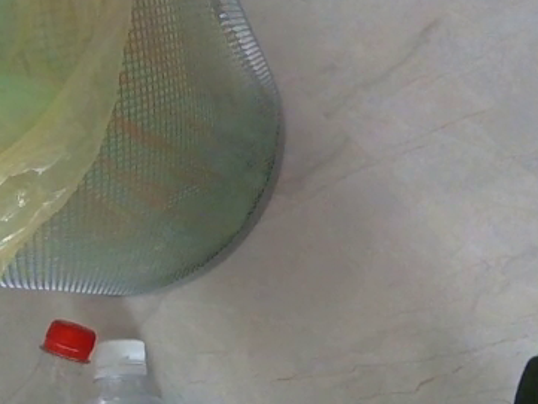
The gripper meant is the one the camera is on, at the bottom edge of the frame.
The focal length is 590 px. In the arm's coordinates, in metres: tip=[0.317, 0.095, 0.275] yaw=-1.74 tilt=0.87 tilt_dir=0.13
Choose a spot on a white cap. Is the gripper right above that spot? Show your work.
White cap: pixel (119, 358)
Spot straight below the gripper: (379, 389)
Error right in the image ≈ -0.145 m
Error up in the image ≈ 0.018 m
Image right, in the arm's axes = (cos(yaw), sin(yaw)) = (cos(-1.74), sin(-1.74)) = (-0.168, -0.986)
Image up, in the arm's axes = (-sin(yaw), cos(yaw)) = (0.986, -0.168)
Move = error right × image right + error up × image up = -0.145 × (-0.168, -0.986) + 0.018 × (0.986, -0.168) = (0.042, 0.140) m
New position = tip + move = (0.317, 0.095) + (0.042, 0.140) = (0.359, 0.235) m
Length of the move = √(0.042² + 0.140²) = 0.146 m
Lined up (within 0.02 m)? 0.146 ≥ 0.02, so no
